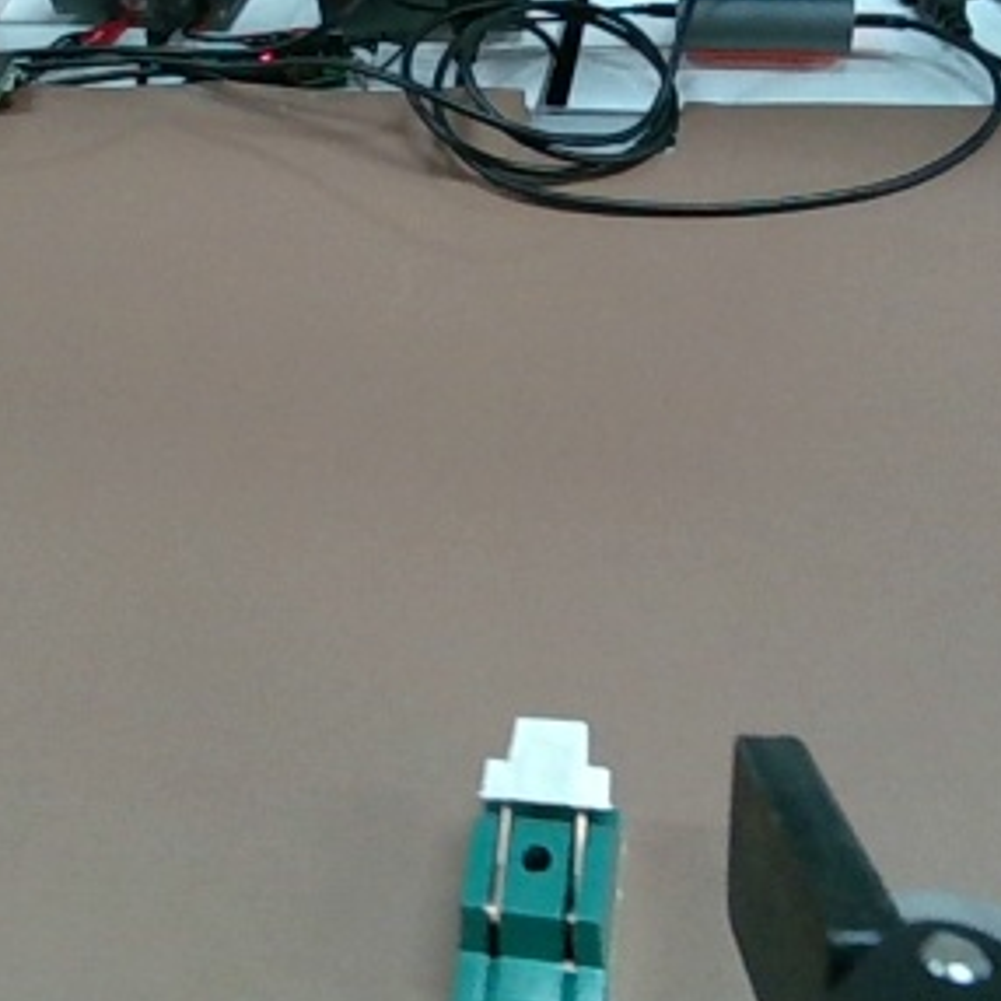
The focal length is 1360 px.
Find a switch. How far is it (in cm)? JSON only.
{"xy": [530, 960], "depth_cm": 38.3}
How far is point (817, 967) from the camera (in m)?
0.12
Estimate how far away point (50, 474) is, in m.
0.58
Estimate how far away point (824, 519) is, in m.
0.52
